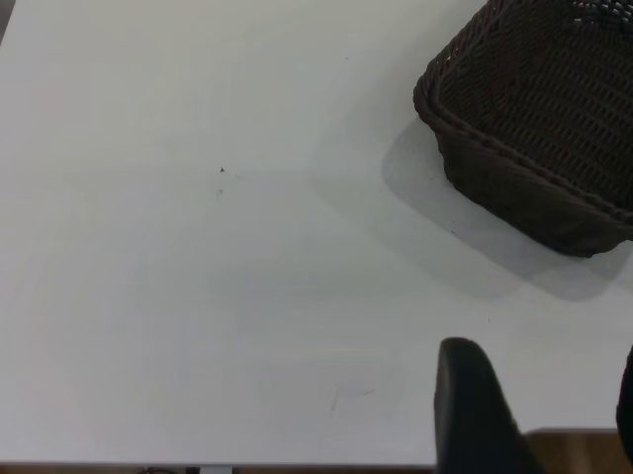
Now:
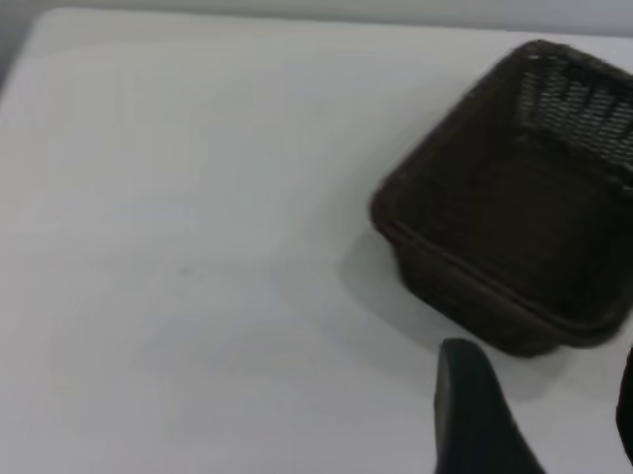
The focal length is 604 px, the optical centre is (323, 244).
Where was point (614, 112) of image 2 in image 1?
out of view
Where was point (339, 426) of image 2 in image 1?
[385, 324]
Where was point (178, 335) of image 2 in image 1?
[220, 237]
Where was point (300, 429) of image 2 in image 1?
[345, 327]
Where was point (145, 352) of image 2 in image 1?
[189, 253]
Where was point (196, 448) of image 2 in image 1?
[243, 346]
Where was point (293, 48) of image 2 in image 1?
out of view
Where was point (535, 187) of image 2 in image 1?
[596, 74]
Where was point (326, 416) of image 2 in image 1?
[371, 315]
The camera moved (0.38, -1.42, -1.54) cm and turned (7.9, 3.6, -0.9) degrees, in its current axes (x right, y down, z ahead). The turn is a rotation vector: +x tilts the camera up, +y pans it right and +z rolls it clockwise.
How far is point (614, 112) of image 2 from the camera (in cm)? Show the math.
Match in image 1: out of view, so can't triangulate
Depth by eye ≈ 55.0 cm
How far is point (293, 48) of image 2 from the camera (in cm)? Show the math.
Match in image 1: out of view, so can't triangulate
Depth by eye ≈ 67.8 cm
